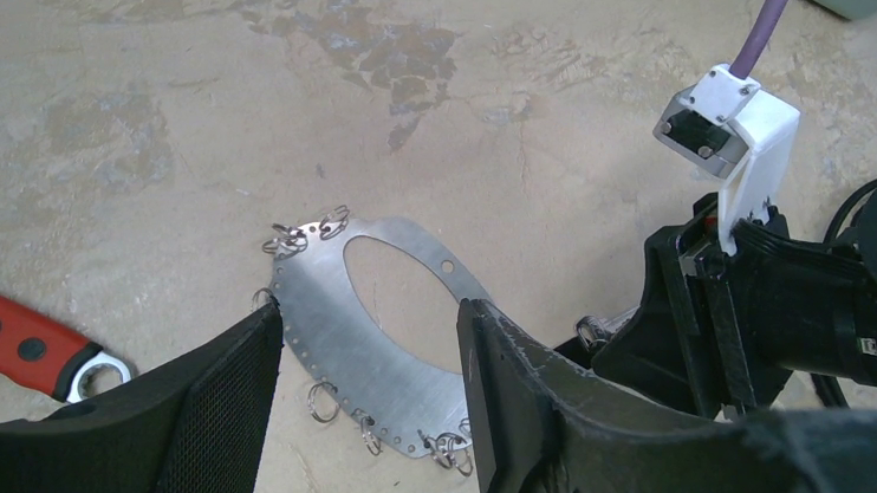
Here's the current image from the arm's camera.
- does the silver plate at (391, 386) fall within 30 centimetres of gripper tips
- Yep
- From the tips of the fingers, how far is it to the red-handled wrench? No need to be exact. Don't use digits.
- Twenty-four centimetres
